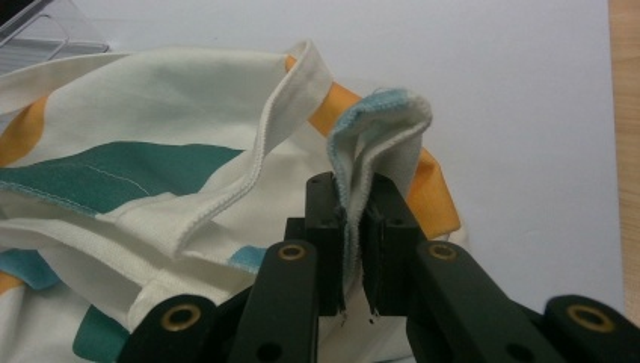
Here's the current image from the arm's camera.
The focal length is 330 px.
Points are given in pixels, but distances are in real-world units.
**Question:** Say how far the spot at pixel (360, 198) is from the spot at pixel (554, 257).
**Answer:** 14.9 cm

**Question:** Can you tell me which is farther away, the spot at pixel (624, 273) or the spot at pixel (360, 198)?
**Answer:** The spot at pixel (624, 273)

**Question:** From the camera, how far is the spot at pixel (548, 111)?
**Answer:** 22.7 cm

